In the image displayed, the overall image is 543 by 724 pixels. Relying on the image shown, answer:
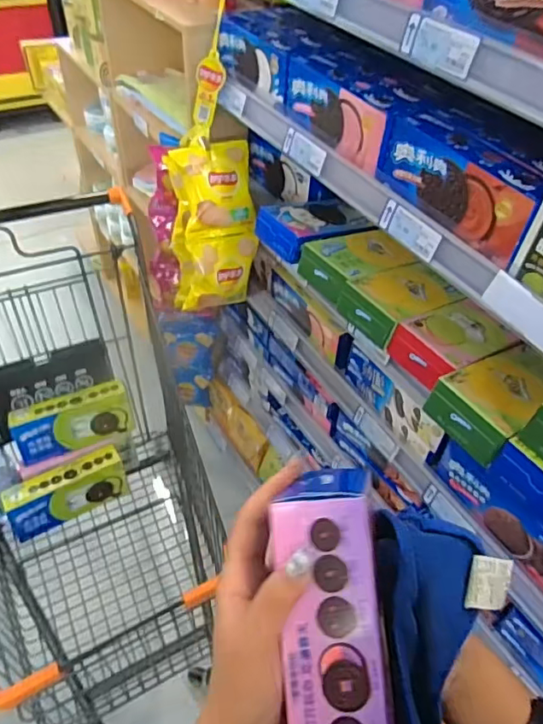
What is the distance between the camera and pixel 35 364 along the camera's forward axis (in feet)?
3.529

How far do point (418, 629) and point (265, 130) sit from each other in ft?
2.412

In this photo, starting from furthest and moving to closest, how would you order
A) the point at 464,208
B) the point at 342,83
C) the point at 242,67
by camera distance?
the point at 242,67
the point at 342,83
the point at 464,208

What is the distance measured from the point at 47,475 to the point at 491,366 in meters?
0.827

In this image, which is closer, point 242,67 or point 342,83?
point 342,83

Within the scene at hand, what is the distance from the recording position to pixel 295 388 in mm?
1124

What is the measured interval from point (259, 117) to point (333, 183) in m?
0.206

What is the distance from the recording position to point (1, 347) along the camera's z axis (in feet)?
3.390

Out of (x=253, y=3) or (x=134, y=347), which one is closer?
(x=253, y=3)

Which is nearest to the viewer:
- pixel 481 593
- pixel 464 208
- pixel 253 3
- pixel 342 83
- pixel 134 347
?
pixel 481 593

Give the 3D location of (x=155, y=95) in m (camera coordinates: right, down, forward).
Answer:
(-0.242, -0.562, 1.120)

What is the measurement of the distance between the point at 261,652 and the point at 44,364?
0.912 m

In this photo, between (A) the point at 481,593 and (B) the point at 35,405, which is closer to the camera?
(A) the point at 481,593

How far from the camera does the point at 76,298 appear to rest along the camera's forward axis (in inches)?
41.60

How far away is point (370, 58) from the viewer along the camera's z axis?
2.490ft

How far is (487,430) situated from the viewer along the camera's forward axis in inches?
22.38

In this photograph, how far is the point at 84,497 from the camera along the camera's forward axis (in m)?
1.099

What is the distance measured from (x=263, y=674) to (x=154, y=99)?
1122 mm

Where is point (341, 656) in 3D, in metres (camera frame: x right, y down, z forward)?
(0.036, 0.149, 0.283)

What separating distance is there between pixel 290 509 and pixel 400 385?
21.41 inches

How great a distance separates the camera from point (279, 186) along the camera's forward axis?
3.332 feet

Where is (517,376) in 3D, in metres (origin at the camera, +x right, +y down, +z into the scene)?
(0.301, 0.016, 0.645)

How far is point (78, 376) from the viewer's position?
3.675 ft
